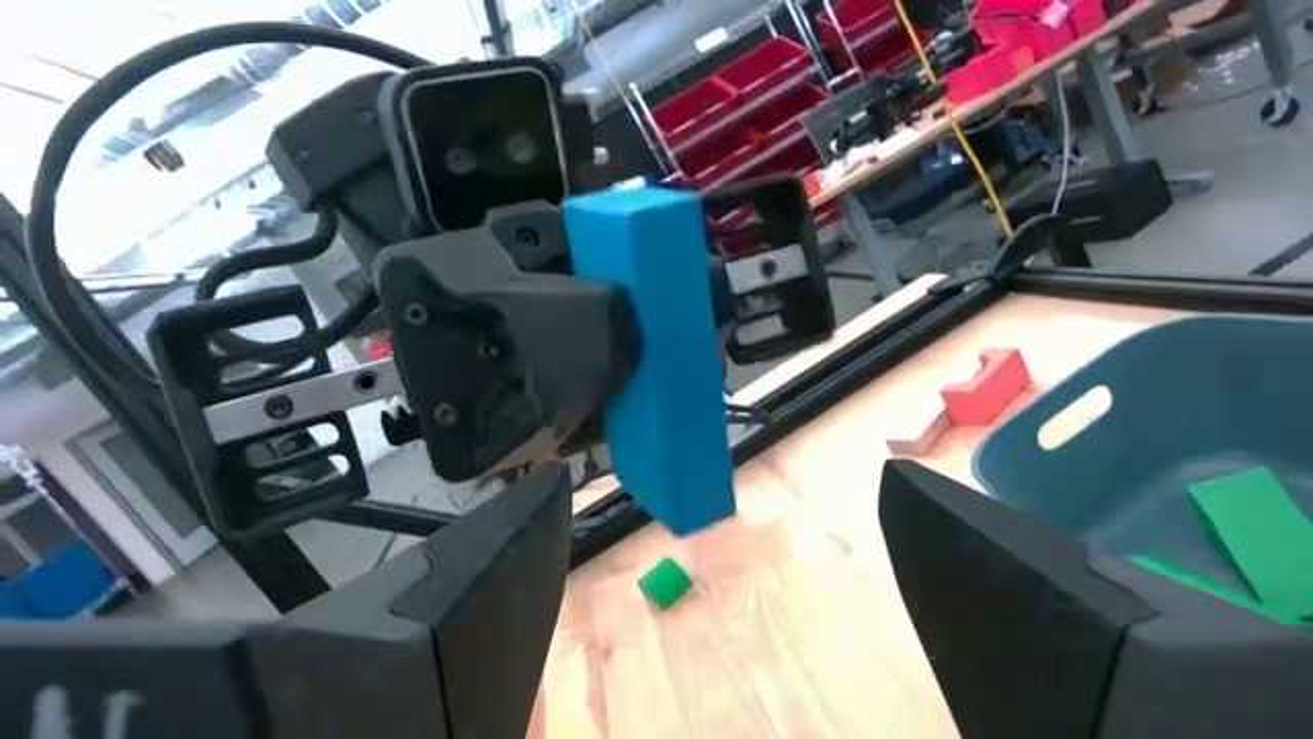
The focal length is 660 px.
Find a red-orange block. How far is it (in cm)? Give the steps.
Location: (977, 399)
Edge pixels: (952, 419), (1021, 355)
Span in pixels = sqrt((1021 - 952)^2 + (419 - 355)^2) = 94 px
True span: about 6.9 cm
Distance = focal length * true span / span in pixels = 660 * 6.9 / 94 = 48.4 cm
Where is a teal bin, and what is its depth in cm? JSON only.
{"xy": [1205, 378], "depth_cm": 31.8}
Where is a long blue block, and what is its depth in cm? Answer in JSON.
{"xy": [637, 228], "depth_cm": 10.3}
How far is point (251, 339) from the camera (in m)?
0.17
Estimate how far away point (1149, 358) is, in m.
0.33
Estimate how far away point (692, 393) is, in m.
0.11
